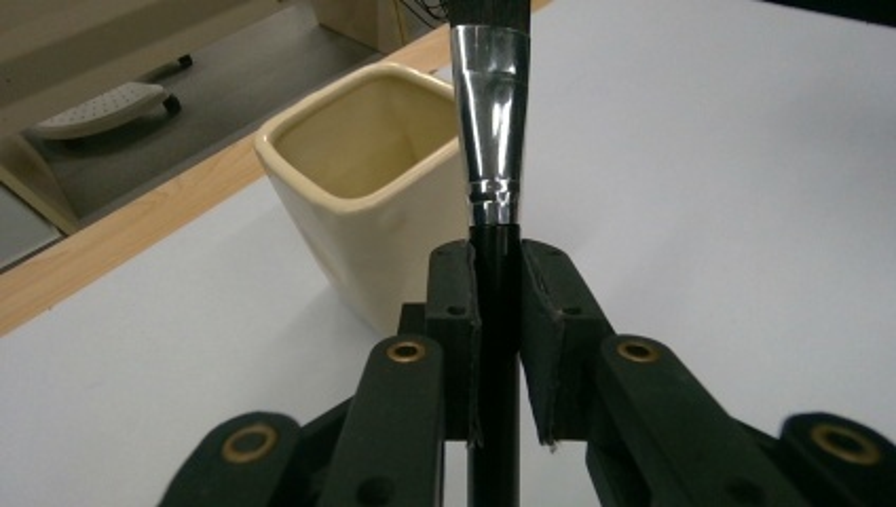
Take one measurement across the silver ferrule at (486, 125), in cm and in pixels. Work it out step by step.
Physical span ≈ 1.2 cm
Endpoints: (459, 125), (523, 125)
Apparent span = 523 − 459 = 64 px
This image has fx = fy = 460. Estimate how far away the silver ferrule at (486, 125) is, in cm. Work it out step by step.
Depth = focal length × physical span ÷ apparent span = 460 × 1.2 ÷ 64 = 8.6 cm
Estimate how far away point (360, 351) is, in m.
0.243
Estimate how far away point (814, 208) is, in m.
0.264
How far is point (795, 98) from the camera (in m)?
0.327
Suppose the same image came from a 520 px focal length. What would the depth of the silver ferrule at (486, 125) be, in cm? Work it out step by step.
Depth = focal length × physical span ÷ apparent span = 520 × 1.2 ÷ 64 = 9.8 cm
